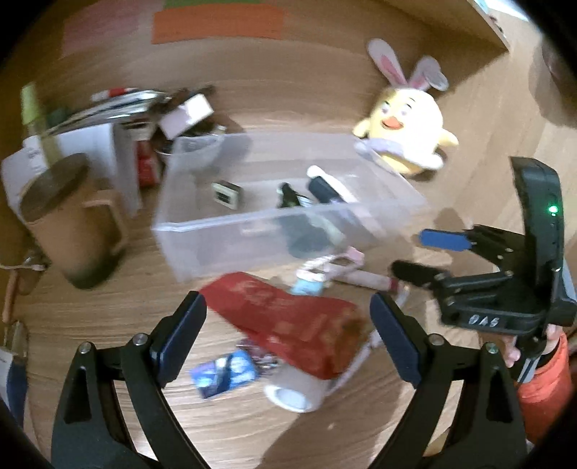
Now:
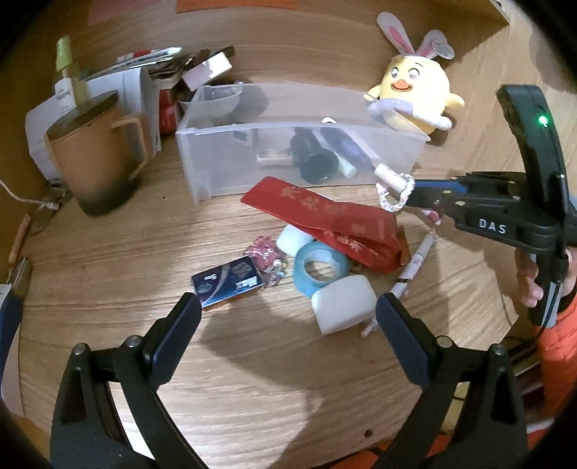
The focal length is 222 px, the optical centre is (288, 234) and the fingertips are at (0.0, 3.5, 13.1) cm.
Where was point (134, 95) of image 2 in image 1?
[106, 155]
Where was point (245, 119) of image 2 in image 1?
[228, 171]
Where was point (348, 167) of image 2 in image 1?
[336, 234]
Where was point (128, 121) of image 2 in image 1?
[101, 202]
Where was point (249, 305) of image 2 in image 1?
[247, 394]
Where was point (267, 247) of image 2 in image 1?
[257, 341]
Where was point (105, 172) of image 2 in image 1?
[86, 252]
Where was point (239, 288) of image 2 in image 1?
[236, 382]
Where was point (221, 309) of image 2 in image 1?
[222, 399]
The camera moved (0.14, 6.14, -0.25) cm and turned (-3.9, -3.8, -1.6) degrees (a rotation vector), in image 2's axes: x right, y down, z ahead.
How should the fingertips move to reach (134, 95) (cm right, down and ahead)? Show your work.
In image 1: (106, 155)
Lens distortion: too large to triangulate
Depth ≈ 17.0 cm
Right of the camera ≈ -17.7 cm
Down from the camera ≈ -15.9 cm
From the fingertips = (right, down, depth) - fingertips = (-17.7, -15.9, 17.0) - (0.0, 3.5, 13.1) = (-17.7, -19.4, 3.9) cm
Would closing now pinch that exact spot? no
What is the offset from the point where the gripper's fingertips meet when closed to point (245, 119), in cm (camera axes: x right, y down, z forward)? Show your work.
In image 1: (228, 171)
Lens distortion: too large to triangulate
Depth ≈ 29.3 cm
Right of the camera ≈ -6.4 cm
Down from the camera ≈ -16.9 cm
From the fingertips = (right, down, depth) - fingertips = (-6.4, -16.9, 29.3) - (0.0, 3.5, 13.1) = (-6.4, -20.4, 16.2) cm
Would closing now pinch that exact spot? no
